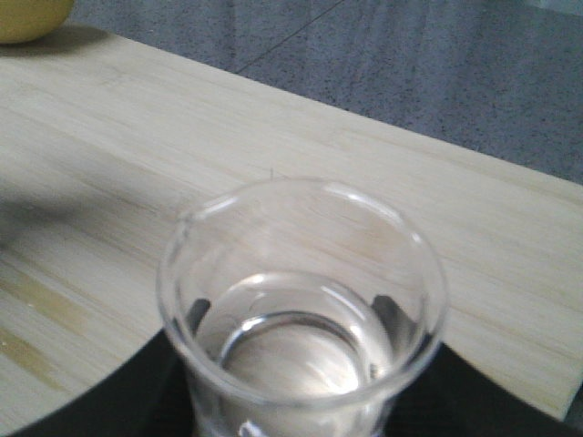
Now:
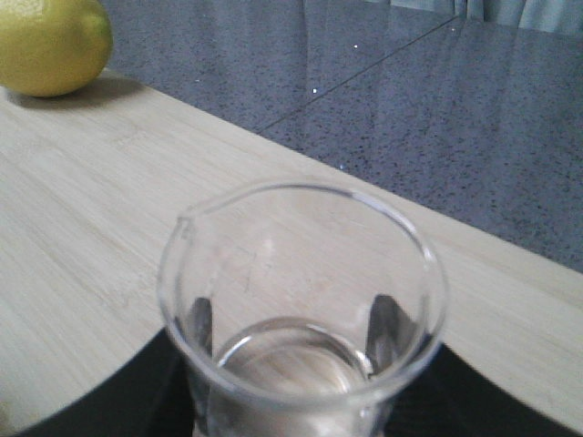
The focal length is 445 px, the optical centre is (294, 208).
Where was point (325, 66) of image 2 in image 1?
[273, 17]
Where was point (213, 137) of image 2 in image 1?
[199, 78]
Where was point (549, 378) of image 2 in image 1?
[514, 231]
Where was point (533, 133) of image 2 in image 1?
[462, 74]
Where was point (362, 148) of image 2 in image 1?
[327, 89]
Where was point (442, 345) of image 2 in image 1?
on the gripper
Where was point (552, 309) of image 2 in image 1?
[507, 190]
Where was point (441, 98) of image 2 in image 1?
[383, 47]
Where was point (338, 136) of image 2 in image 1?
[304, 79]
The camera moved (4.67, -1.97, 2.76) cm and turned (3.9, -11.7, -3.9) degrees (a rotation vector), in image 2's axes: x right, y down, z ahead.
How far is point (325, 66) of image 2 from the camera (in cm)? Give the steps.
In image 1: (273, 17)
Lens distortion: small
With the camera's turn undone = (273, 17) rotated by (-3.9, 11.7, 3.9) degrees = (376, 52)
Shift in x = 376 − 325 = 51 px
Pixels from centre = 376 − 294 = 82 px
Depth = (focal length × move right − pixels from centre × move ahead) / shift = (445 × 4.67 − 82 × 2.76) / 51 = (2078.15 − 226.32) / 51 = 1851.83 / 51 = 36.3 cm
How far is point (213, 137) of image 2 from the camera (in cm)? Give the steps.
In image 1: (199, 78)
Lens distortion: small
With the camera's turn undone = (199, 78) rotated by (-3.9, 11.7, 3.9) degrees = (300, 110)
Shift in x = 300 − 213 = 87 px
Pixels from centre = 300 − 294 = 6 px
Depth = (focal length × move right − pixels from centre × move ahead) / shift = (445 × 4.67 − 6 × 2.76) / 87 = (2078.15 − 16.56) / 87 = 2061.59 / 87 = 23.7 cm
